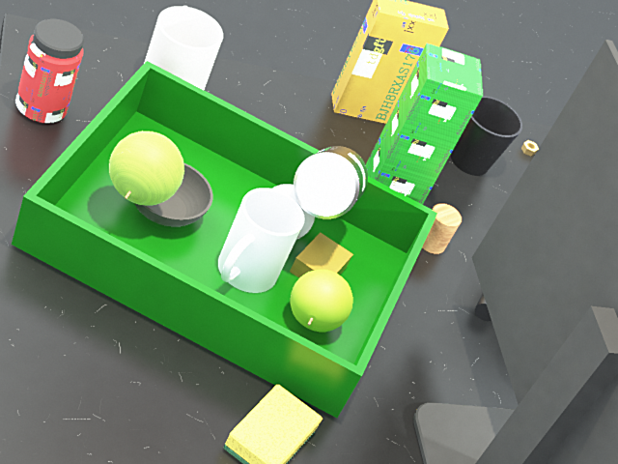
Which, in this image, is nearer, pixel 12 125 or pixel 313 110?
pixel 12 125

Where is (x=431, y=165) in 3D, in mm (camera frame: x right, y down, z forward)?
(151, -82, 1599)

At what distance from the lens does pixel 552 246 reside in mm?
1338

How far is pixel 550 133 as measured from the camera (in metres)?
1.368

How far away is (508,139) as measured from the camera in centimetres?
170.6

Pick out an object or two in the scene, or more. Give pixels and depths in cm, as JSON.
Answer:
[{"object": "block", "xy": [322, 257], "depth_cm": 150.9}, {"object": "box", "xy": [385, 57], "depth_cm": 169.2}]

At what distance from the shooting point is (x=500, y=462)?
4.375 feet

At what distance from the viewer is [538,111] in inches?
140.87

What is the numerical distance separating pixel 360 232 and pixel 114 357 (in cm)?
39.2

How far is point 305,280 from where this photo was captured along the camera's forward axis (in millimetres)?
1425

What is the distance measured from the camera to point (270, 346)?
1.355m

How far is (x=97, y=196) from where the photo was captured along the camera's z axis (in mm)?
1490

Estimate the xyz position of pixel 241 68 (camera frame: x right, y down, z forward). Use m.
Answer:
(-0.091, -0.222, 1.754)

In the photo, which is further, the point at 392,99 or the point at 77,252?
the point at 392,99

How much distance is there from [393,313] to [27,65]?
517mm

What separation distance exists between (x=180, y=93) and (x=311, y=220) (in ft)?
0.760

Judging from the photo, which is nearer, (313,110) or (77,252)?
(77,252)

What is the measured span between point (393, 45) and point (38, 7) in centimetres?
170.5
